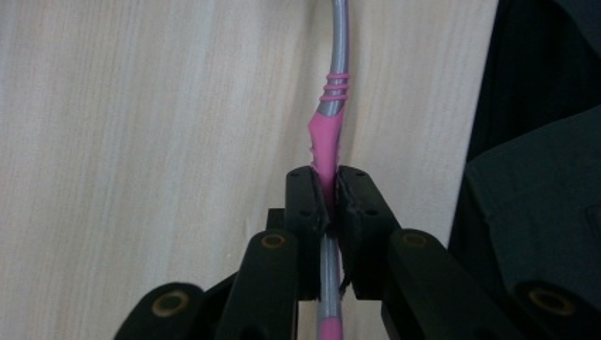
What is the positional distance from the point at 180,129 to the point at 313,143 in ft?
0.196

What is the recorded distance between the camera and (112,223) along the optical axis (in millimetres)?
129

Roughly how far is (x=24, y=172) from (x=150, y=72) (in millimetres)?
69

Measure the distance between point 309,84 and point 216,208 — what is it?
6.4 cm

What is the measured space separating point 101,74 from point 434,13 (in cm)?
13.8

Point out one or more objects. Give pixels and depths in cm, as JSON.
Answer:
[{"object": "toothbrush", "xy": [326, 139], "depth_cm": 9.7}]

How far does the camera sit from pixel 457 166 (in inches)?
4.86

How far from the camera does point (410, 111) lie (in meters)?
0.123

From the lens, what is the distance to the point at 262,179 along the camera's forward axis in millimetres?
126

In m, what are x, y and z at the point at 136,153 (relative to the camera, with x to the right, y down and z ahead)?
(-0.068, -0.007, 0.127)

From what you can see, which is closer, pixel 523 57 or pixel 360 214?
pixel 360 214

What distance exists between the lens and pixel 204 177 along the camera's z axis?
12.7 centimetres

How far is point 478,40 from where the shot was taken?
0.121 metres

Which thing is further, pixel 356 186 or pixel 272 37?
pixel 272 37

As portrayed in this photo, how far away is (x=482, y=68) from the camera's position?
0.122 metres

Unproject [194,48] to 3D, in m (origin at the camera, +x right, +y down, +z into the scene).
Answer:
(-0.043, -0.049, 0.125)

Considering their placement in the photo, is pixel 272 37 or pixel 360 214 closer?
pixel 360 214

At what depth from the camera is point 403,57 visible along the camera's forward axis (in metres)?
0.122
